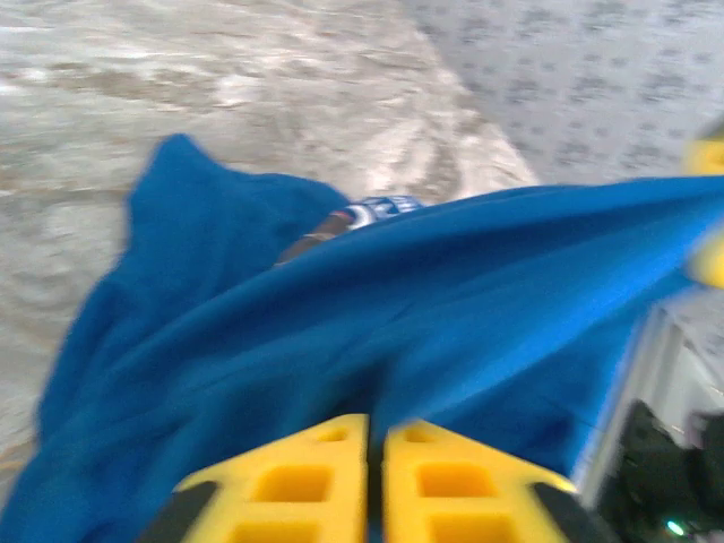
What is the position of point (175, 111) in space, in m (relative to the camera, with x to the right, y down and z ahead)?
(-0.149, -0.125, 0.342)

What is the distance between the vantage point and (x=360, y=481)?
0.064 meters

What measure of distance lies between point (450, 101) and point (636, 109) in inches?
9.38

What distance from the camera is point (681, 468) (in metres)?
0.381

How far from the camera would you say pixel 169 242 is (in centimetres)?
27.4

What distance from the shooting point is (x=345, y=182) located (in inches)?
16.00

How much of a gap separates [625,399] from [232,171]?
1.555ft

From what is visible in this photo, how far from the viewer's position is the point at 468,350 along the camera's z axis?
0.292 ft

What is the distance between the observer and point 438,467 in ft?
0.231

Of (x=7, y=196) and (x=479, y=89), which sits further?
(x=479, y=89)

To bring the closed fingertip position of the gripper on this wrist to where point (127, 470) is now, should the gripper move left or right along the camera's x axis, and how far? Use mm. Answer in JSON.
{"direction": "left", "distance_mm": 111}

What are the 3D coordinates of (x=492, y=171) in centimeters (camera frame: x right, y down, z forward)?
(15.7, -12.7, 55.7)

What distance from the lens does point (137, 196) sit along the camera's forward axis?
289mm

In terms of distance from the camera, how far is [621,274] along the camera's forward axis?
0.290 ft

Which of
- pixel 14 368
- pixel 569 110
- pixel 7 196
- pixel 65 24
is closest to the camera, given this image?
pixel 14 368

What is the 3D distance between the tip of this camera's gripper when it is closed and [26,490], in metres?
0.190

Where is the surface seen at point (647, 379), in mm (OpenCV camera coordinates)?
(342, 131, 537)

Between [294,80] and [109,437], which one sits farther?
[294,80]

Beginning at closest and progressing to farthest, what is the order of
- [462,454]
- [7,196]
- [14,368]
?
[462,454] → [14,368] → [7,196]

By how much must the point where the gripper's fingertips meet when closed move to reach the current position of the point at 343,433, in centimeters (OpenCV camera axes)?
(-0.6, -0.6, -1.2)

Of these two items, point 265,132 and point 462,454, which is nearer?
point 462,454

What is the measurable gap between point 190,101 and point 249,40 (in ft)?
0.376

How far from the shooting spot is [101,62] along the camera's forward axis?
1.065 ft

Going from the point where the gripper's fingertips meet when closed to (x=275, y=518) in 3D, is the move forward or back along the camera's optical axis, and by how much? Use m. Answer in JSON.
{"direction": "back", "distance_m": 0.035}

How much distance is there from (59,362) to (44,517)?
0.238 feet

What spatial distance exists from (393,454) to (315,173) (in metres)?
0.344

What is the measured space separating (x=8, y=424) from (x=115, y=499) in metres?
0.068
